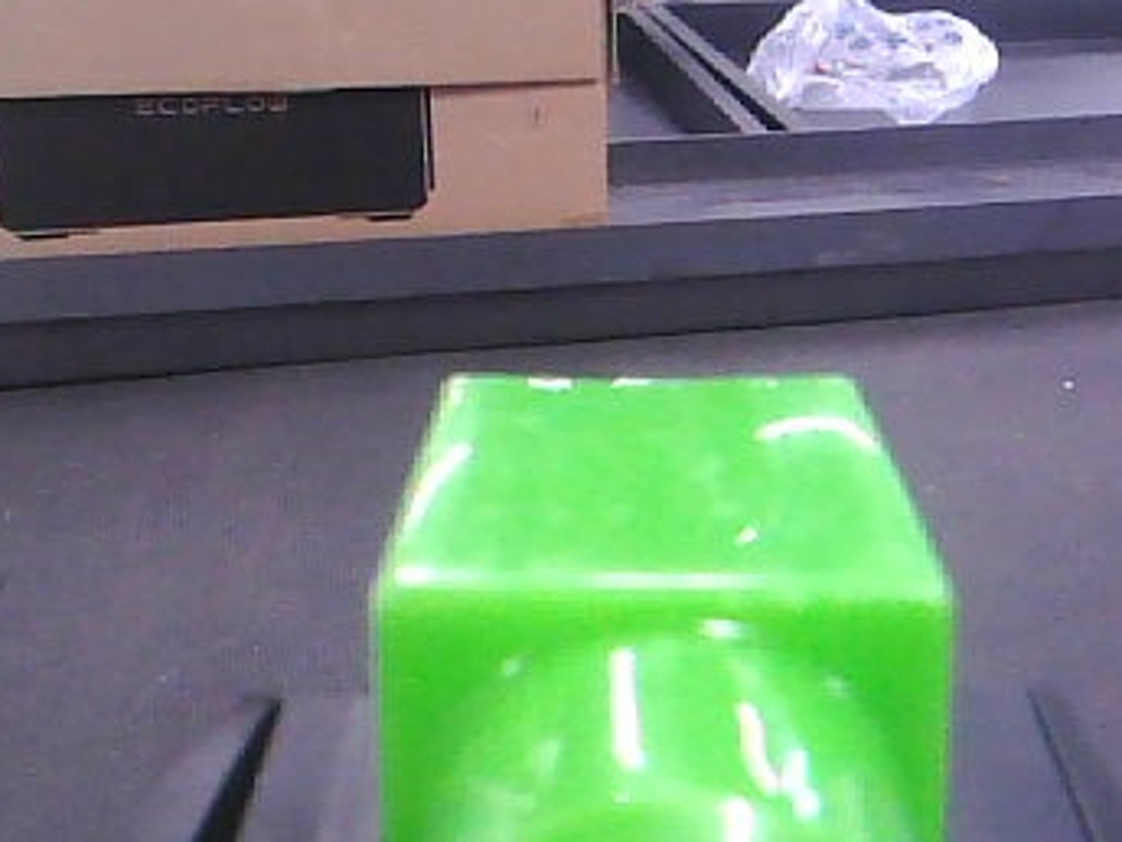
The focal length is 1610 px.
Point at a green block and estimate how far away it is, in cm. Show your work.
Position in the image: (667, 598)
Edge pixels: (383, 786), (944, 786)
Apparent size = 944 - 383 = 561 px
Physical size ≈ 3.1 cm
Distance = focal length · physical size / apparent size = 1610 · 3.1 / 561 = 8.9 cm
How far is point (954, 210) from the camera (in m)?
0.995
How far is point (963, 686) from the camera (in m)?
0.678
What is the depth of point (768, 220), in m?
0.963
